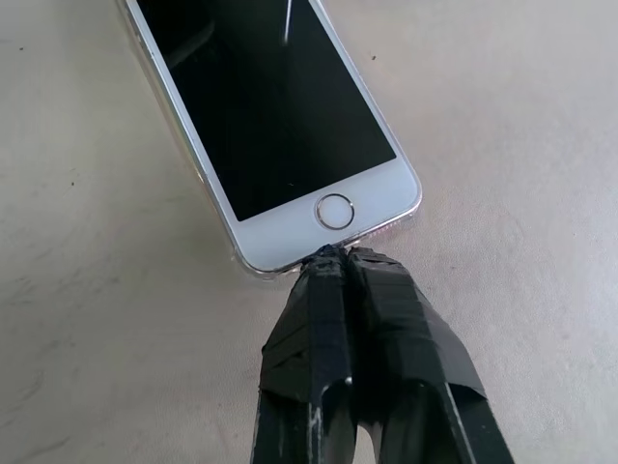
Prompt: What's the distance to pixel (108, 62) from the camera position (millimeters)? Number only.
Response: 122

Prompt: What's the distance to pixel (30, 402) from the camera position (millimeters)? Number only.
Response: 97

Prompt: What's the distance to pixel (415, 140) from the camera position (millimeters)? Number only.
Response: 128

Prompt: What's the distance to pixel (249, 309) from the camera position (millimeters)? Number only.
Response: 109

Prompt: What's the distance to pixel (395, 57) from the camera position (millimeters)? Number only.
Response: 135

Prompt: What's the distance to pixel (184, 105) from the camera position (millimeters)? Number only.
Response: 112

